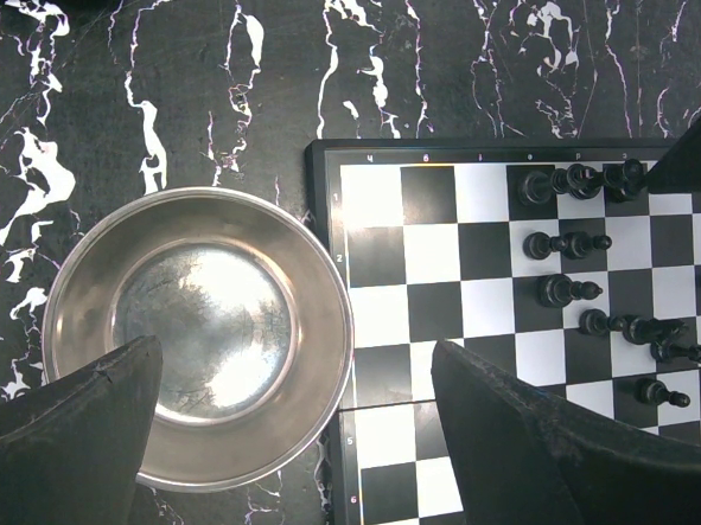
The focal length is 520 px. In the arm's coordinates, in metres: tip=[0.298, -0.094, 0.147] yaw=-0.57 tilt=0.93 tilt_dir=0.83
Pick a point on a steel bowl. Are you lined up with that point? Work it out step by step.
Steel bowl: at (198, 269)
Where the gripper would land if it went straight down: (247, 331)
Gap right in the image ≈ -0.026 m
Gap up in the image ≈ 0.031 m
Image right, in the arm's axes = (cos(yaw), sin(yaw)) = (cos(-0.57), sin(-0.57)) = (0.842, -0.540)
Image up, in the arm's axes = (-sin(yaw), cos(yaw)) = (0.540, 0.842)
Move = gap right × image right + gap up × image up = -0.026 × (0.842, -0.540) + 0.031 × (0.540, 0.842) = (-0.005, 0.040) m
Target = tip + move = (0.298, -0.094) + (-0.005, 0.040) = (0.293, -0.054) m
Distance to move = √((-0.005)² + 0.040²) = 0.040 m
Lined up (within 0.02 m)? 0.040 ≥ 0.02, so no
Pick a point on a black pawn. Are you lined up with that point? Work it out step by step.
Black pawn: at (561, 290)
Where the gripper would land if it went straight down: (247, 331)
Gap right in the image ≈ 0.172 m
Gap up in the image ≈ 0.022 m
Image right, in the arm's axes = (cos(yaw), sin(yaw)) = (cos(-0.57), sin(-0.57)) = (0.842, -0.540)
Image up, in the arm's axes = (-sin(yaw), cos(yaw)) = (0.540, 0.842)
Move = gap right × image right + gap up × image up = 0.172 × (0.842, -0.540) + 0.022 × (0.540, 0.842) = (0.157, -0.074) m
Target = tip + move = (0.298, -0.094) + (0.157, -0.074) = (0.455, -0.168) m
Distance to move = √(0.157² + (-0.074)²) = 0.174 m
Lined up (within 0.02 m)? 0.174 ≥ 0.02, so no
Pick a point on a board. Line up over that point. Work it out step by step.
Board: at (425, 222)
Where the gripper would land if it went straight down: (247, 331)
Gap right in the image ≈ 0.093 m
Gap up in the image ≈ 0.059 m
Image right, in the arm's axes = (cos(yaw), sin(yaw)) = (cos(-0.57), sin(-0.57)) = (0.842, -0.540)
Image up, in the arm's axes = (-sin(yaw), cos(yaw)) = (0.540, 0.842)
Move = gap right × image right + gap up × image up = 0.093 × (0.842, -0.540) + 0.059 × (0.540, 0.842) = (0.110, -0.001) m
Target = tip + move = (0.298, -0.094) + (0.110, -0.001) = (0.408, -0.095) m
Distance to move = √(0.110² + (-0.001)²) = 0.110 m
Lined up to begin with (within 0.02 m)? 0.110 ≥ 0.02, so no
